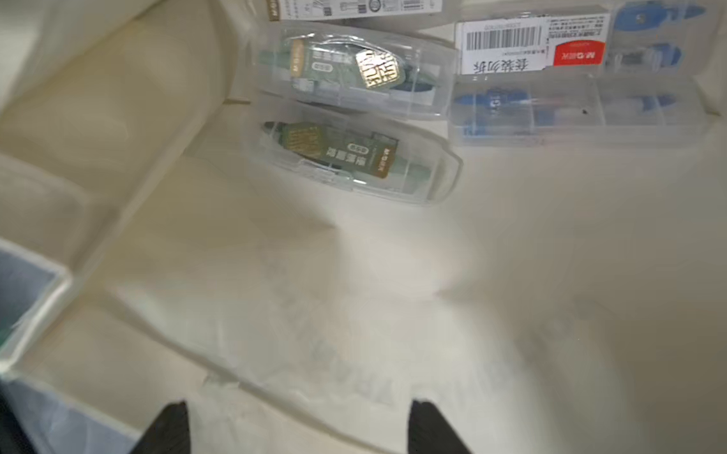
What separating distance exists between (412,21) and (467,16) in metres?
0.028

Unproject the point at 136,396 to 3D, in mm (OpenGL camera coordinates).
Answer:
(-89, -62, -161)

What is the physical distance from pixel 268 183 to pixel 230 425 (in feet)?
0.424

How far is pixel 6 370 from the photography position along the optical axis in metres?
0.133

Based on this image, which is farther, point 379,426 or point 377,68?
point 377,68

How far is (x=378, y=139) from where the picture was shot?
0.853 feet

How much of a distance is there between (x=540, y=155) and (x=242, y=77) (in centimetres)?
18.2

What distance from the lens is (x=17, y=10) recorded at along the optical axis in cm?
8.1

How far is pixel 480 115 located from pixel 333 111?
0.275 feet

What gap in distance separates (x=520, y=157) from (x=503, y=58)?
52 mm

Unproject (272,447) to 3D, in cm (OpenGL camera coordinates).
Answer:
(-4.1, -8.8, -18.9)

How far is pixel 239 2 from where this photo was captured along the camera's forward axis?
243 millimetres

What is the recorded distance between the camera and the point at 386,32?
0.244 m

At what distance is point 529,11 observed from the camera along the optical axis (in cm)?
23.4

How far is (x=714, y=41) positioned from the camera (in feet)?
0.761

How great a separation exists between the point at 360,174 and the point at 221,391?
0.135m

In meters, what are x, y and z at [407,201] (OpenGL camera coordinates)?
(0.023, 0.015, -0.260)

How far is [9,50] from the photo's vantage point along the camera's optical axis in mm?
86

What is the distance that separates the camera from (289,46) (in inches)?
9.91

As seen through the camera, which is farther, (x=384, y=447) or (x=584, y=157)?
(x=584, y=157)
